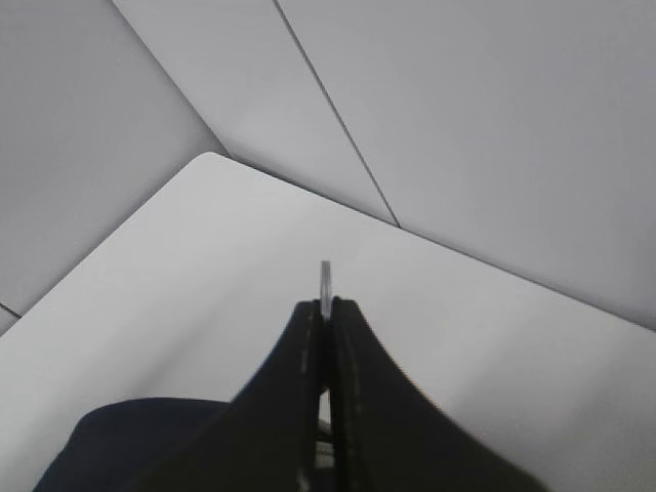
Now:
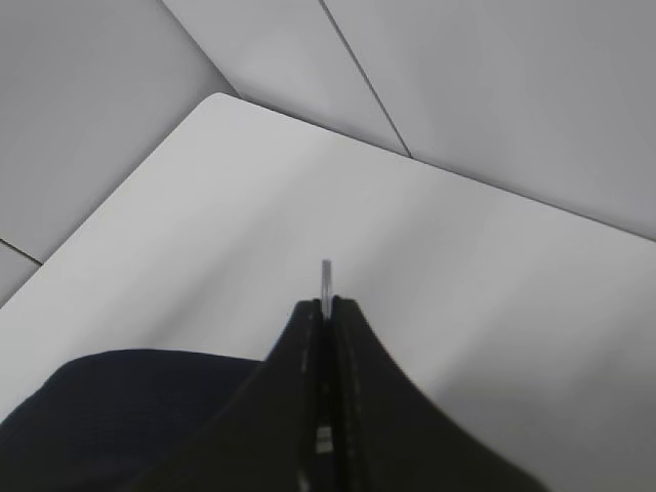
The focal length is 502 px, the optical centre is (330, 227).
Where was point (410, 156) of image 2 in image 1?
[398, 225]
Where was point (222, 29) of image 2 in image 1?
[219, 96]
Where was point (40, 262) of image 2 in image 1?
[19, 315]
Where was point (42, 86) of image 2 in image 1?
[37, 141]
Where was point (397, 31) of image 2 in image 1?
[388, 118]
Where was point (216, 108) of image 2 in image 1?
[207, 166]
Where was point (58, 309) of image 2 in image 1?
[36, 363]
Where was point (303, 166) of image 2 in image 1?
[292, 228]
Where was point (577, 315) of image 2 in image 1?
[554, 385]
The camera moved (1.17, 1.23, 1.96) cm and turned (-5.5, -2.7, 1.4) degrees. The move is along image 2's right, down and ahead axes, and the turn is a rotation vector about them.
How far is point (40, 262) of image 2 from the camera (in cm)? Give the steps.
Same point in image 1: (19, 315)
Lens distortion: small
With the camera's turn undone = (19, 315) rotated by (5.5, 2.7, -1.4) degrees = (56, 271)
Shift in x = 56 - 40 = 16 px
Pixels from centre = 56 - 330 = -274 px
Depth = (focal length * move right - pixels from centre * move ahead) / shift = (502 * 1.17 - (-274) * 1.96) / 16 = (587.34 - (-537.04)) / 16 = 1124.38 / 16 = 70.3 cm
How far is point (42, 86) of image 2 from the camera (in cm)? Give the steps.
Same point in image 1: (37, 141)
Lens distortion: small
With the camera's turn undone = (37, 141) rotated by (5.5, 2.7, -1.4) degrees = (60, 100)
Shift in x = 60 - 42 = 18 px
Pixels from centre = 60 - 330 = -270 px
Depth = (focal length * move right - pixels from centre * move ahead) / shift = (502 * 1.17 - (-270) * 1.96) / 18 = (587.34 - (-529.2)) / 18 = 1116.54 / 18 = 62.0 cm
